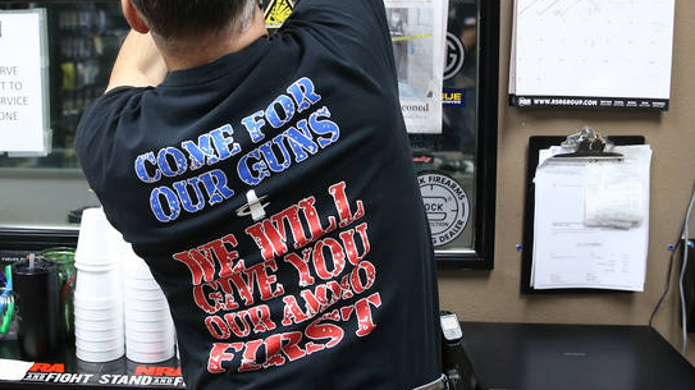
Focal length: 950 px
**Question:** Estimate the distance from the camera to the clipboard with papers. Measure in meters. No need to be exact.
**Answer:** 1.7

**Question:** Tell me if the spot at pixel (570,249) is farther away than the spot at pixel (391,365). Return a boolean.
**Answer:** true

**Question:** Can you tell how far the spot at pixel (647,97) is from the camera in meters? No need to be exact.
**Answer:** 1.7

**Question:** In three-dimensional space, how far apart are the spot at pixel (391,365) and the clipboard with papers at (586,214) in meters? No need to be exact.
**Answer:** 0.8

